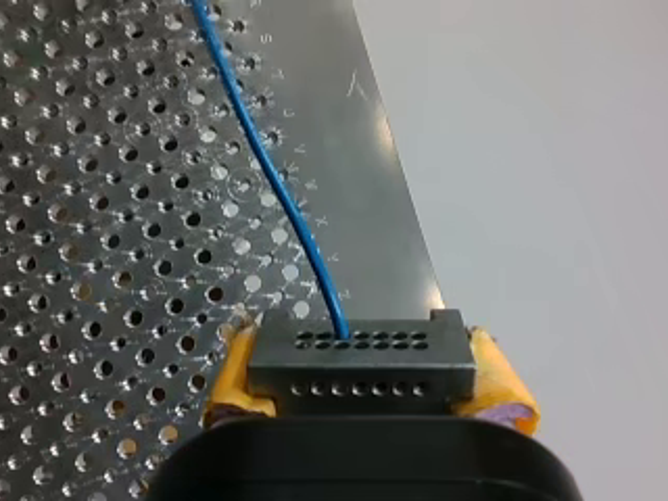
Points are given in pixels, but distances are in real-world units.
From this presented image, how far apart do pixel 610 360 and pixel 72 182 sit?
0.304 metres

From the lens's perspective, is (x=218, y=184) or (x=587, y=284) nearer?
(x=218, y=184)

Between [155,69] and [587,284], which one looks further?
[587,284]

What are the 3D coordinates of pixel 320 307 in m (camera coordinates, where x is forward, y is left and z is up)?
(0.319, 0.007, -0.029)

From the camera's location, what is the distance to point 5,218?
30.9cm

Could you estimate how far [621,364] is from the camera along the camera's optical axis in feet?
1.161

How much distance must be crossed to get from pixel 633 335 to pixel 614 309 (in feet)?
0.060

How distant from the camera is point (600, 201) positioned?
35.6 centimetres

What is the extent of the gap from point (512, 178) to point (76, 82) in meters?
0.233

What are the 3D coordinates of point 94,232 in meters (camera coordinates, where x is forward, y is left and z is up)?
(0.312, 0.117, 0.009)

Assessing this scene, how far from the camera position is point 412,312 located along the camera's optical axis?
0.325 meters

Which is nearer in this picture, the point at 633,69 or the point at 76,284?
the point at 76,284

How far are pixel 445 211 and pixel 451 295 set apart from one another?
46 millimetres

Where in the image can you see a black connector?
[362, 360]

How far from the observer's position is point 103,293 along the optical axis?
0.310 metres

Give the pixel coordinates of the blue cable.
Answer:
(270, 178)

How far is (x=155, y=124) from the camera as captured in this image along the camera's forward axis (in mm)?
320

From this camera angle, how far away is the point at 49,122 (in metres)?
0.315

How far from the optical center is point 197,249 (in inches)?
12.44
